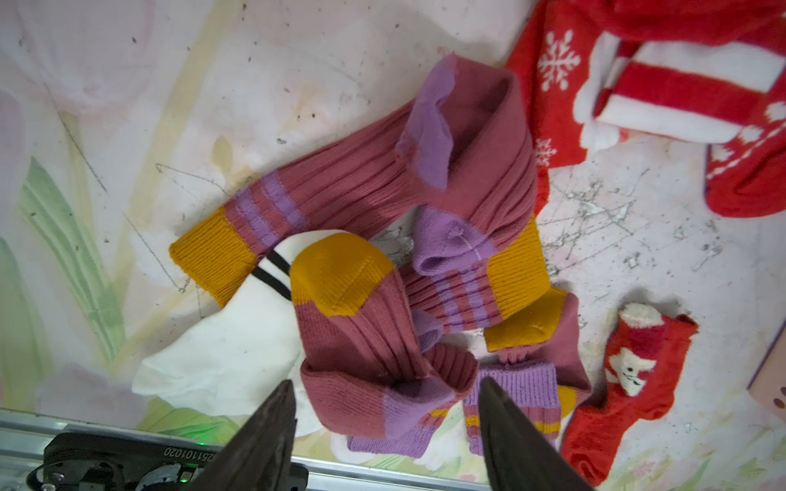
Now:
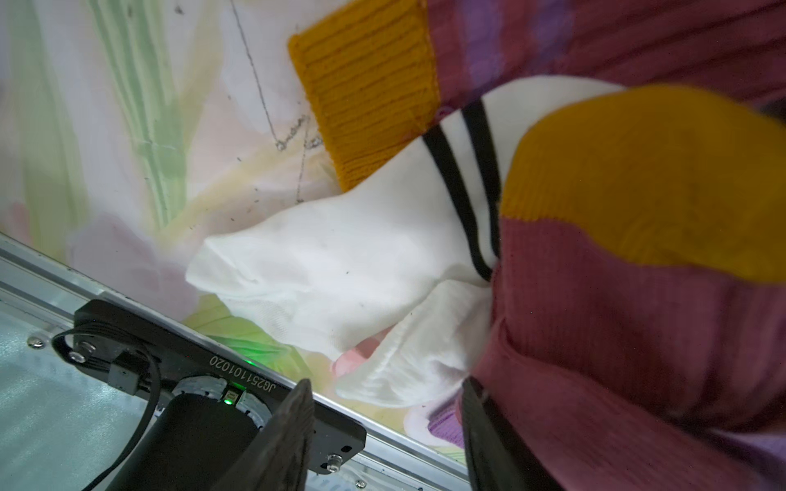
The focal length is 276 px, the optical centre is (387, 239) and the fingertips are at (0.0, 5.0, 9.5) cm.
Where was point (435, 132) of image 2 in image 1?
[257, 269]
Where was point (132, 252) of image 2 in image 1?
[89, 385]
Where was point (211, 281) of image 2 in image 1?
[150, 386]
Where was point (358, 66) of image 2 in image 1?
[207, 252]
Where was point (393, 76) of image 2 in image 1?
[227, 251]
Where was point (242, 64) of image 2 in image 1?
[149, 256]
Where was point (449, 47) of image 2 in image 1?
[248, 234]
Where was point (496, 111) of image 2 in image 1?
[284, 252]
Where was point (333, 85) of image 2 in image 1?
[197, 263]
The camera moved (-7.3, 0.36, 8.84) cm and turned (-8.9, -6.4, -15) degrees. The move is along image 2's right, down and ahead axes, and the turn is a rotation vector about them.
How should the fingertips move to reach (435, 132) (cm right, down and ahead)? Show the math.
Match in image 1: (257, 269)
Lens distortion: small
Corrected for the turn = (257, 269) rotated by (8.9, 6.4, 15) degrees = (295, 197)
Disparity in x = 295 - 435 = -140 px
Pixels from centre = 295 - 387 = -92 px
Depth = (focal length * move right - pixels from centre * move ahead) / disparity = (276 * (-7.3) - (-92) * 8.84) / (-140) = (-2014.8 - (-813.28)) / (-140) = -1201.52 / (-140) = 8.6 cm
Right of the camera ~ 1.5 cm
Down from the camera ~ -3.1 cm
Offset = (right, down, depth) - fingertips = (1.5, -3.1, 8.6) - (0.0, 5.0, 9.5) = (1.5, -8.1, -0.9) cm
Would closing now pinch that exact spot? no
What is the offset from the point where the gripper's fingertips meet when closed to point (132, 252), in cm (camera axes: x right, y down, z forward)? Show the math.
Match in image 1: (89, 385)
Lens distortion: small, but non-square pixels can throw off triangulation
Estimated depth ~ 14.4 cm
Right of the camera = (x - centre x) * depth / focal length = (132 - 387) * 14.4 / 276 = -13.3 cm
Down from the camera = (y - centre y) * depth / focal length = (252 - 239) * 14.4 / 276 = 0.7 cm
Offset = (right, down, depth) - fingertips = (-13.3, 0.7, 14.4) - (0.0, 5.0, 9.5) = (-13.3, -4.3, 4.9) cm
Would closing now pinch that exact spot? no
